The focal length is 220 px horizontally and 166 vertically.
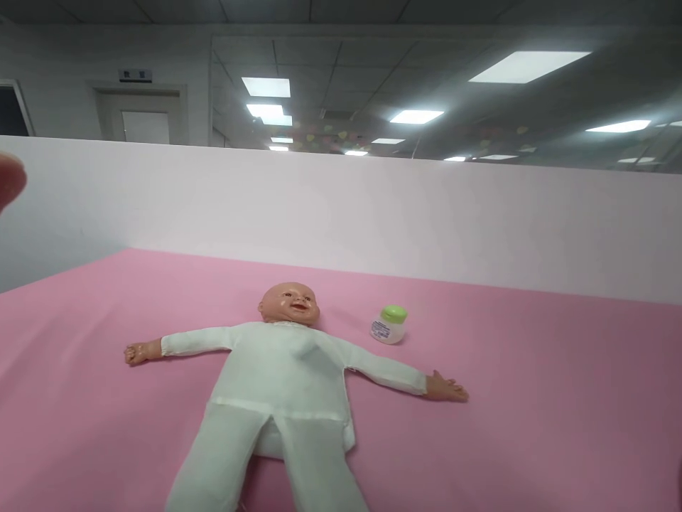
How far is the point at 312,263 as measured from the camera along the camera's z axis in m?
1.24

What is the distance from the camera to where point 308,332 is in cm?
36.6

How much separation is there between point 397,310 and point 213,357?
0.35 metres

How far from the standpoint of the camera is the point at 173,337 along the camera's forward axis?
290 mm

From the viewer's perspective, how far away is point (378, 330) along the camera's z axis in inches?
19.04

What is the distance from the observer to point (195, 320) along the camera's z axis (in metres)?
0.39

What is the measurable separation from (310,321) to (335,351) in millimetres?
70

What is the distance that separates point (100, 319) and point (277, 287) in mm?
364

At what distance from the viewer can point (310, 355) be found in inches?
12.73

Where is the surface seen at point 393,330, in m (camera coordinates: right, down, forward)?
(0.091, 0.186, 0.476)

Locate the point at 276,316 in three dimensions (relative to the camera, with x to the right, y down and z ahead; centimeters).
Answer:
(-11.1, 14.1, 37.6)

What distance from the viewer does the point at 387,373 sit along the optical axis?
0.37m

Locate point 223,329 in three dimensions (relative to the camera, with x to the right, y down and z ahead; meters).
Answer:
(-0.198, 0.171, 0.343)

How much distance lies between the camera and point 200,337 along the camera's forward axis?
31.0cm

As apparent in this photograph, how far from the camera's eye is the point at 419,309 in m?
0.70
